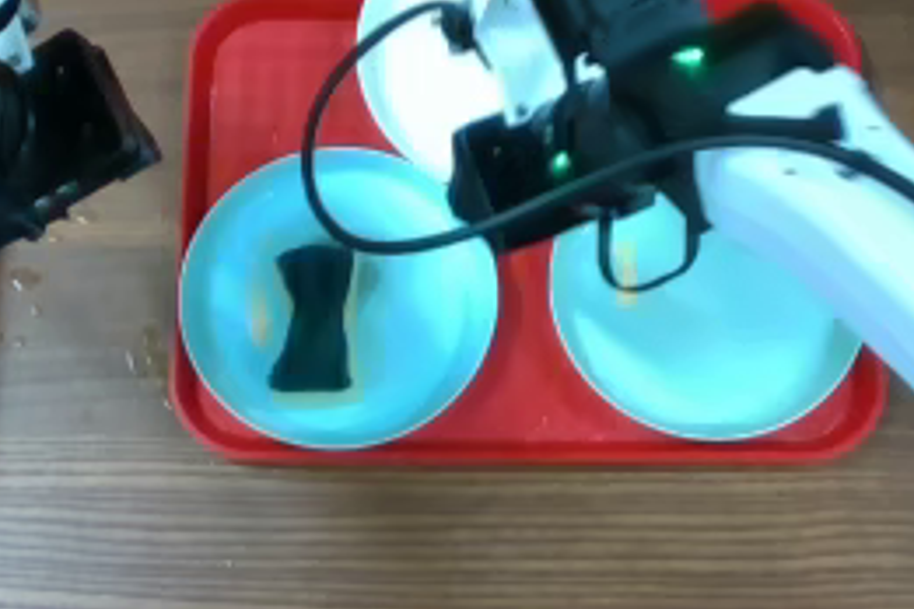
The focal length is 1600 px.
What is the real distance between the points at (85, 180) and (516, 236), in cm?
20.4
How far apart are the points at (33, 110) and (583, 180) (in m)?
0.25
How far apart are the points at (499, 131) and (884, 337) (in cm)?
27.1
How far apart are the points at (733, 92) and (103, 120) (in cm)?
30.1
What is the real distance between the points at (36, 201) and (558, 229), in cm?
24.7
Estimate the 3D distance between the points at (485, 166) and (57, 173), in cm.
19.9
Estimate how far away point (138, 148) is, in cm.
75.3
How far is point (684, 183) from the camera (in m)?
0.62
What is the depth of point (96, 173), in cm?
74.5
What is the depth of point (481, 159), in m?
0.76
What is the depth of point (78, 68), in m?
0.74
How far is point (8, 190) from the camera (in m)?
0.73
